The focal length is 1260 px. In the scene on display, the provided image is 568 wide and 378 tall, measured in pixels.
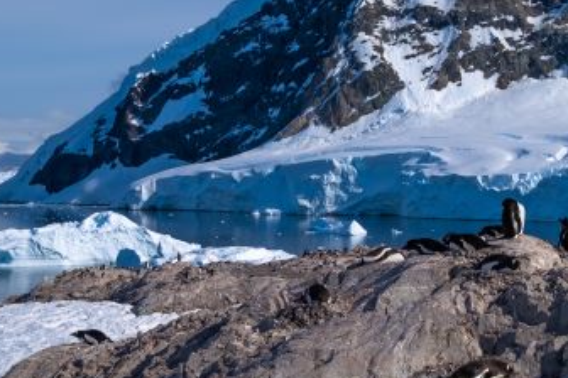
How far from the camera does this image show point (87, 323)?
705 inches

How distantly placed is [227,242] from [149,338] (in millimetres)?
41813

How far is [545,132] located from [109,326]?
2427 inches

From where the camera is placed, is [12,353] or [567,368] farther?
[12,353]

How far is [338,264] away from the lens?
53.6 feet

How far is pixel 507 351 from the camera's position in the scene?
918 cm

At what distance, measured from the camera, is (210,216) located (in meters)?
77.3

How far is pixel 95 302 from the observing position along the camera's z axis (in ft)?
64.0

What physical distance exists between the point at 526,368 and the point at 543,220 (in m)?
58.3

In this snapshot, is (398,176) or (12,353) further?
(398,176)

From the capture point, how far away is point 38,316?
18880 millimetres

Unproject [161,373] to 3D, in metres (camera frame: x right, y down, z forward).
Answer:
(-0.96, 1.45, 9.98)

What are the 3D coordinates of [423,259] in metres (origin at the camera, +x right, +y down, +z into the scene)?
(1.20, 0.60, 10.86)

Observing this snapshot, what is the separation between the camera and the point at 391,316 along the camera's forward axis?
31.8ft

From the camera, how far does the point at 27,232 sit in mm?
44368

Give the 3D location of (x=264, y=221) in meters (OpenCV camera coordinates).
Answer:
(-1.07, 1.82, 70.05)

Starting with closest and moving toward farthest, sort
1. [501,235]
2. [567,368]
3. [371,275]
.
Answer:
[567,368], [371,275], [501,235]

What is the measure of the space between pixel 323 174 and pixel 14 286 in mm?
37747

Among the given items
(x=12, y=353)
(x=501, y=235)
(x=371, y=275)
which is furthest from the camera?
(x=12, y=353)

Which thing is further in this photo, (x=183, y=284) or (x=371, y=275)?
(x=183, y=284)

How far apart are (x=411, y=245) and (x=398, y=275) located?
4.15 metres

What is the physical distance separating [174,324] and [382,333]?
2598mm

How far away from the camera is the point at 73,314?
18.6 metres
